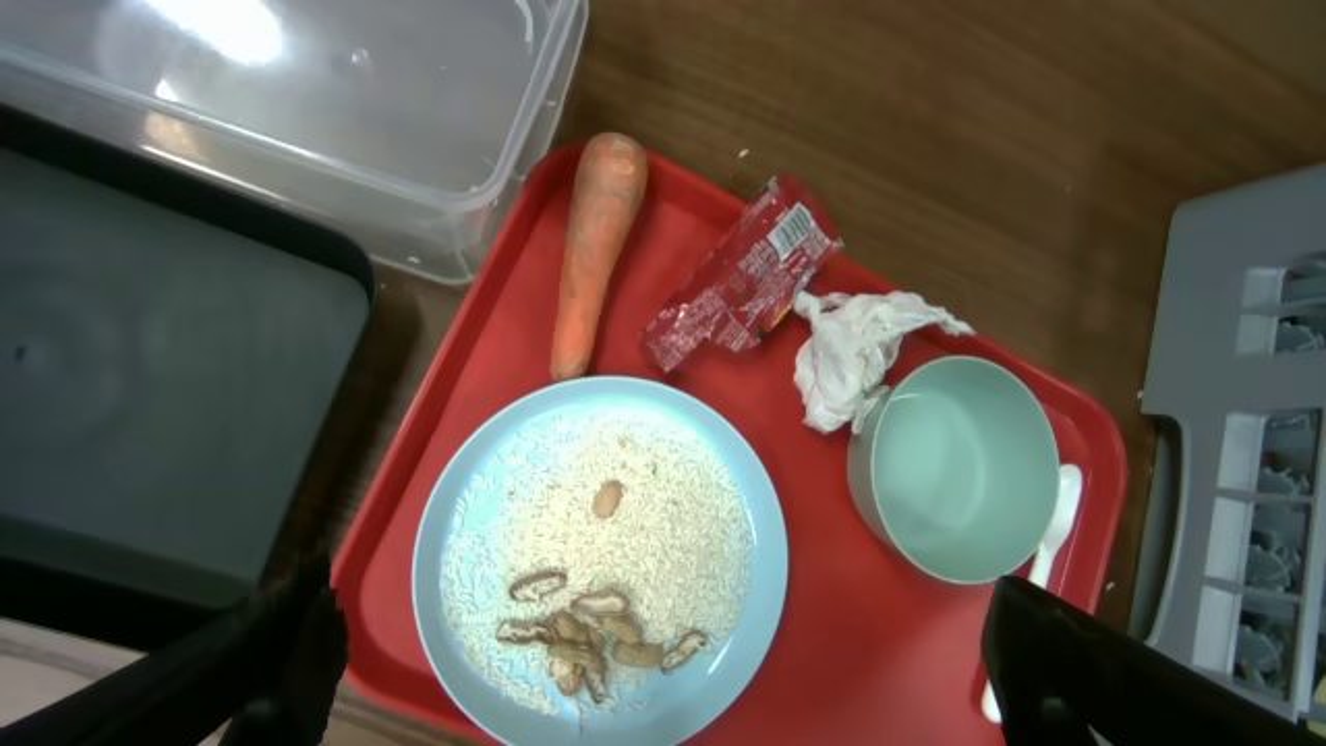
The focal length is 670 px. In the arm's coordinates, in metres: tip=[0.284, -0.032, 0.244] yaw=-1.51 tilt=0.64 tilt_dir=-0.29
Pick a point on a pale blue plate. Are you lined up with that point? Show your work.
Pale blue plate: at (688, 697)
Where the gripper would land if lowered straight down: (536, 510)
Error right in the picture ≈ 0.079 m
Error up in the picture ≈ -0.094 m
Picture right, in the arm's axes = (cos(yaw), sin(yaw)) = (cos(-1.51), sin(-1.51)) = (0.061, -0.998)
Picture up, in the arm's axes = (-sin(yaw), cos(yaw)) = (0.998, 0.061)
Move = error right * picture right + error up * picture up = 0.079 * (0.061, -0.998) + (-0.094) * (0.998, 0.061) = (-0.089, -0.085) m
Goal = tip + move = (0.284, -0.032) + (-0.089, -0.085) = (0.195, -0.117) m
Length of the move = sqrt((-0.089)^2 + (-0.085)^2) = 0.123 m
Lined up (within 0.02 m)? 0.123 >= 0.02, so no
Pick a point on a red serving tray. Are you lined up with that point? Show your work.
Red serving tray: at (873, 674)
Where the gripper would land if lowered straight down: (536, 510)
Error right in the picture ≈ 0.191 m
Error up in the picture ≈ -0.094 m
Picture right, in the arm's axes = (cos(yaw), sin(yaw)) = (cos(-1.51), sin(-1.51)) = (0.061, -0.998)
Picture up, in the arm's axes = (-sin(yaw), cos(yaw)) = (0.998, 0.061)
Move = error right * picture right + error up * picture up = 0.191 * (0.061, -0.998) + (-0.094) * (0.998, 0.061) = (-0.082, -0.196) m
Goal = tip + move = (0.284, -0.032) + (-0.082, -0.196) = (0.202, -0.228) m
Length of the move = sqrt((-0.082)^2 + (-0.196)^2) = 0.212 m
Lined up (within 0.02 m)? 0.212 >= 0.02, so no
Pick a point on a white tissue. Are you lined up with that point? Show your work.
White tissue: at (862, 324)
Where the gripper would land if lowered straight down: (536, 510)
Error right in the picture ≈ 0.170 m
Error up in the picture ≈ 0.099 m
Picture right, in the arm's axes = (cos(yaw), sin(yaw)) = (cos(-1.51), sin(-1.51)) = (0.061, -0.998)
Picture up, in the arm's axes = (-sin(yaw), cos(yaw)) = (0.998, 0.061)
Move = error right * picture right + error up * picture up = 0.170 * (0.061, -0.998) + 0.099 * (0.998, 0.061) = (0.109, -0.164) m
Goal = tip + move = (0.284, -0.032) + (0.109, -0.164) = (0.393, -0.196) m
Length of the move = sqrt(0.109^2 + (-0.164)^2) = 0.197 m
Lined up (within 0.02 m)? 0.197 >= 0.02, so no
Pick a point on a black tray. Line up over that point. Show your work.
Black tray: at (187, 299)
Where the gripper would land if lowered straight down: (536, 510)
Error right in the picture ≈ -0.163 m
Error up in the picture ≈ 0.096 m
Picture right, in the arm's axes = (cos(yaw), sin(yaw)) = (cos(-1.51), sin(-1.51)) = (0.061, -0.998)
Picture up, in the arm's axes = (-sin(yaw), cos(yaw)) = (0.998, 0.061)
Move = error right * picture right + error up * picture up = -0.163 * (0.061, -0.998) + 0.096 * (0.998, 0.061) = (0.086, 0.169) m
Goal = tip + move = (0.284, -0.032) + (0.086, 0.169) = (0.370, 0.137) m
Length of the move = sqrt(0.086^2 + 0.169^2) = 0.190 m
Lined up to begin with (within 0.02 m)? 0.190 >= 0.02, so no
